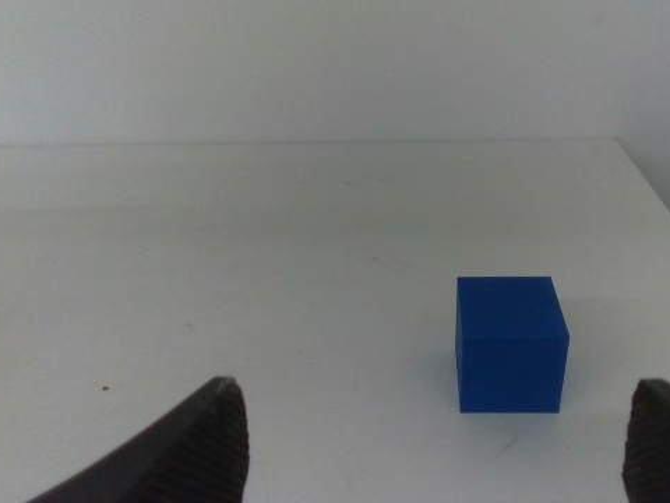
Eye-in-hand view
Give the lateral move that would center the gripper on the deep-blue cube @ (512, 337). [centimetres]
right by 4.4
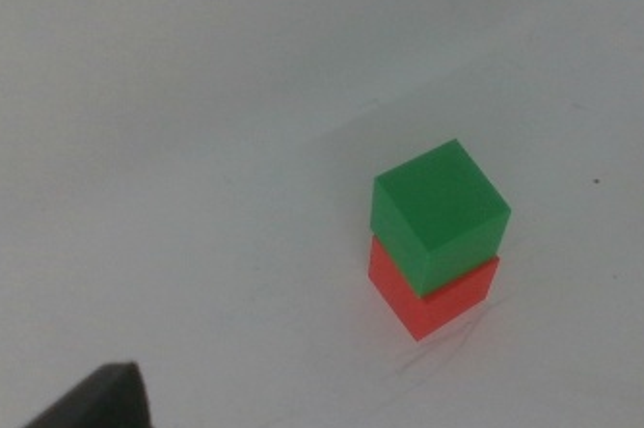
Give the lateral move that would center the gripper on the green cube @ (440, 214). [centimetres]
right by 1.8
